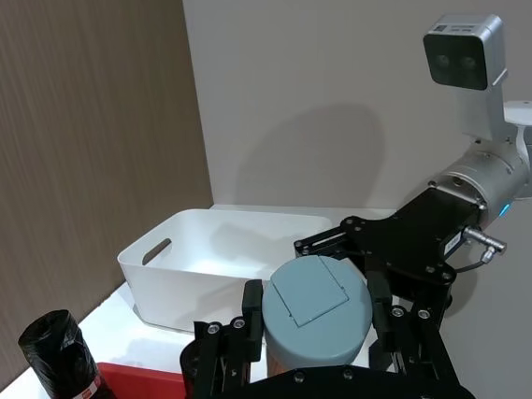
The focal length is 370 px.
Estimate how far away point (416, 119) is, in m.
0.806
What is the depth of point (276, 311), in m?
0.163
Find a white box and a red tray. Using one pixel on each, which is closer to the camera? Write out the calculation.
White box: at (188, 282), depth: about 49.5 cm
Red tray: at (129, 382), depth: about 39.0 cm
Comparison: 39.0 < 49.5
Closer: red tray
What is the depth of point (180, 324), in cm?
53.5
